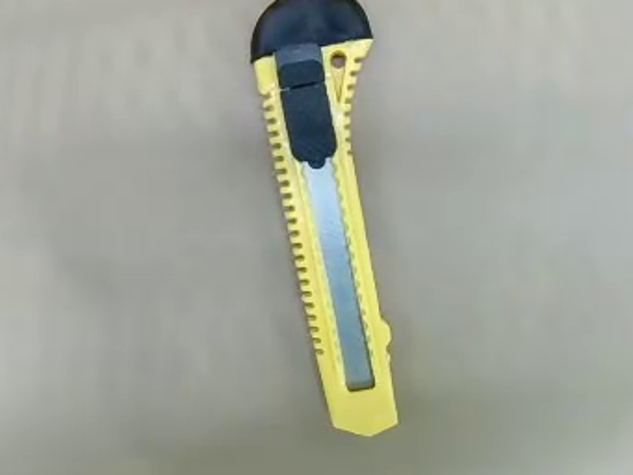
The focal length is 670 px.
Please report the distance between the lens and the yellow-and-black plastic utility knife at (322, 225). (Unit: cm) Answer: 21.1 centimeters.
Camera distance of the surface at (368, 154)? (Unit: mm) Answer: It's roughly 214 millimeters from the lens.
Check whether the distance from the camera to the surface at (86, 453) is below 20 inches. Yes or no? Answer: Yes
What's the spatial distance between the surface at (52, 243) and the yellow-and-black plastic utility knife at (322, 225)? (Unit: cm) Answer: I'd say 9.2 centimeters.
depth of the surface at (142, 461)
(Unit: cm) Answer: It's roughly 22.8 centimeters from the lens.
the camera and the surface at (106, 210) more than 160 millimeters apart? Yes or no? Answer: Yes
